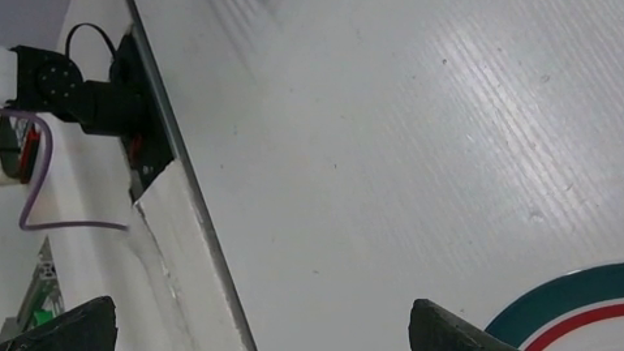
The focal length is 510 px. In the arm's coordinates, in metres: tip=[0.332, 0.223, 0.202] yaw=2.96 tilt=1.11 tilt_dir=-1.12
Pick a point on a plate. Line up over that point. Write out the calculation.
Plate: at (609, 321)
Spot straight below the gripper: (543, 267)
Offset right in the picture ≈ 0.035 m
Offset up in the picture ≈ -0.022 m
Picture right, in the arm's axes = (cos(yaw), sin(yaw)) = (cos(2.96), sin(2.96)) = (-0.984, 0.181)
Picture up, in the arm's axes = (-sin(yaw), cos(yaw)) = (-0.181, -0.984)
Move = offset right × picture right + offset up × picture up = 0.035 × (-0.984, 0.181) + (-0.022) × (-0.181, -0.984) = (-0.030, 0.028) m
New position = tip + move = (0.332, 0.223) + (-0.030, 0.028) = (0.302, 0.251) m
Distance to move = √((-0.030)² + 0.028²) = 0.041 m
Already lined up (within 0.02 m)? 0.041 ≥ 0.02, so no
